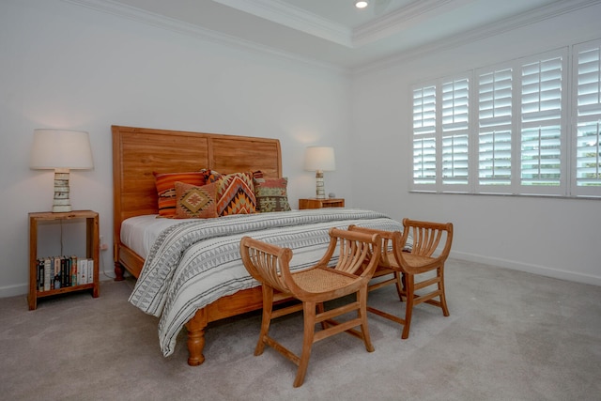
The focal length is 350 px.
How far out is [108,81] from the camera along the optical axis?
335 cm

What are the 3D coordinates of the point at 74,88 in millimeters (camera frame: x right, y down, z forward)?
(-2036, -1007, 3176)

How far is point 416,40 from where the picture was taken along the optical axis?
4.15 meters

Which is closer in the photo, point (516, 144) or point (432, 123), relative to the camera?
point (516, 144)

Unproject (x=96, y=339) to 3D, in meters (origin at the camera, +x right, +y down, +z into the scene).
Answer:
(-1.25, 0.85, 2.16)

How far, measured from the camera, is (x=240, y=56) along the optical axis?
422 cm

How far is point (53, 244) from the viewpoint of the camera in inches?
123

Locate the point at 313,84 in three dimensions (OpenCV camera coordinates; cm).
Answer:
(18, -162, 495)

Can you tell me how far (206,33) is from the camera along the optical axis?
386cm

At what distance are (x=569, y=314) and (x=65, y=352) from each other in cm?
327

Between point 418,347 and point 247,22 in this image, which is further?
point 247,22

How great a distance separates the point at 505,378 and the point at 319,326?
109 cm

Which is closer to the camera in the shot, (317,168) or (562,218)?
(562,218)

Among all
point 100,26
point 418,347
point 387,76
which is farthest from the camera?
point 387,76

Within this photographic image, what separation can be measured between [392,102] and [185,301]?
157 inches

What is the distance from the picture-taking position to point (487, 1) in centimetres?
322

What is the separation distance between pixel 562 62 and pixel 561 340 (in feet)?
8.43

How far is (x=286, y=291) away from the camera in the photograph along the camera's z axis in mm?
1696

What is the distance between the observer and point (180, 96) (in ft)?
12.4

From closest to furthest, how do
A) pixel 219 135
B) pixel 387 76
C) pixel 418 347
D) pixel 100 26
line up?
pixel 418 347 → pixel 100 26 → pixel 219 135 → pixel 387 76

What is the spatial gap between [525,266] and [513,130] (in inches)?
54.9

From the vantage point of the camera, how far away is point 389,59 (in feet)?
15.6

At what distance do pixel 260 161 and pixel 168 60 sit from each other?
1488mm
